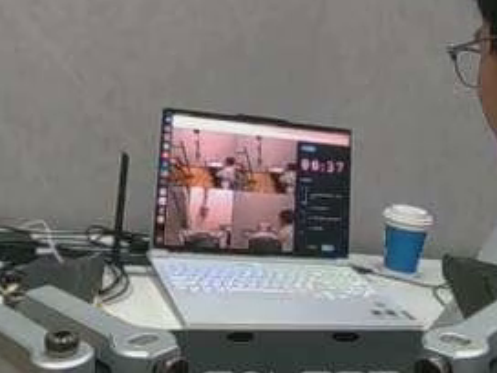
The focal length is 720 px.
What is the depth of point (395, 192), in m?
1.485
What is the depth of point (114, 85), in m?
1.331
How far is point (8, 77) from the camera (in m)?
1.286
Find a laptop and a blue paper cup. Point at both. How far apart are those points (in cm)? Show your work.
Laptop: at (251, 240), depth ≈ 118.7 cm
Blue paper cup: at (408, 225), depth ≈ 128.8 cm
Difference across the image ≈ 28.4 cm
Depth difference = 128.8 − 118.7 = 10.1 cm
Distance = √(difference across the image² + depth difference²) = √(28.4² + 10.1²) = 30.1 cm
